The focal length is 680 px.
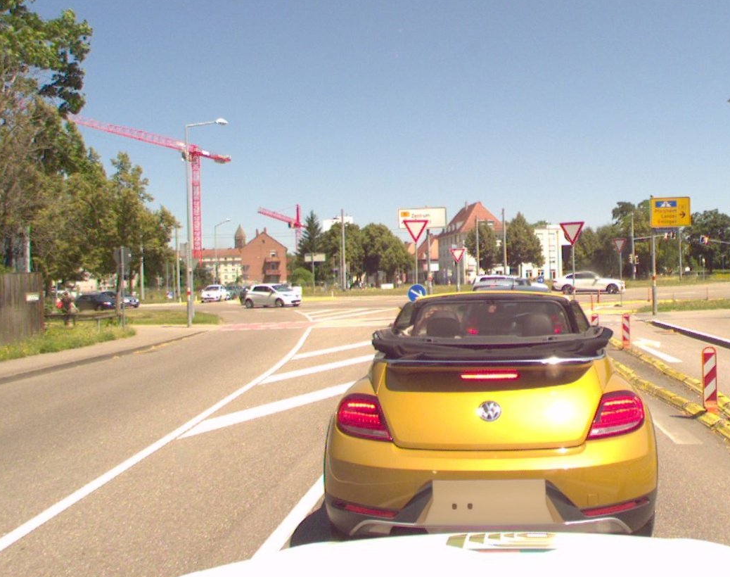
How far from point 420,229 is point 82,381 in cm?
1106

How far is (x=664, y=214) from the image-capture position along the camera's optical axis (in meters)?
23.8

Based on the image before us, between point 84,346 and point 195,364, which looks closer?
point 195,364

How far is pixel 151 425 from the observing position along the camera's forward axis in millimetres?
8443

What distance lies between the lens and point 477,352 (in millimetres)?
3750

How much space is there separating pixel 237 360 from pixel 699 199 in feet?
57.3

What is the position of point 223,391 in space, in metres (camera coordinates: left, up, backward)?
(1.90, -1.49, -10.63)

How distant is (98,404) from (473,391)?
8036 millimetres

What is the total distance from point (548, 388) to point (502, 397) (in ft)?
0.80

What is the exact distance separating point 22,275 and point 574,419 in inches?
751

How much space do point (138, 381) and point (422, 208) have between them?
581 inches

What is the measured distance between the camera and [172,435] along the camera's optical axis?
7.63 m

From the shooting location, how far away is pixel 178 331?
88.7ft

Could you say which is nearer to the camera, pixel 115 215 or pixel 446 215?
pixel 446 215

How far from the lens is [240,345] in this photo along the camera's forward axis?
772 inches

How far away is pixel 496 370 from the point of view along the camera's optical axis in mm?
3492

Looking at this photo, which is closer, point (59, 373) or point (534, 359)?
point (534, 359)

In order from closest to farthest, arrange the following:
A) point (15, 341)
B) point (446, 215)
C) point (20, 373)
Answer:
point (20, 373), point (15, 341), point (446, 215)

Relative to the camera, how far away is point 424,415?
3484 millimetres

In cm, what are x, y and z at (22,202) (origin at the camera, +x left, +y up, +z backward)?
(858, 226, -1990)

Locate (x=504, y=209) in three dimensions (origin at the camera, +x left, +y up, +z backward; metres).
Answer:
(-16.33, 8.80, -74.68)

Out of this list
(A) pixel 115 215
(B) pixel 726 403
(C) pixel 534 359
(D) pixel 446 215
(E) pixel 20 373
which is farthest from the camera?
(A) pixel 115 215

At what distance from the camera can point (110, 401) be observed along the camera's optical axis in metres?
10.6
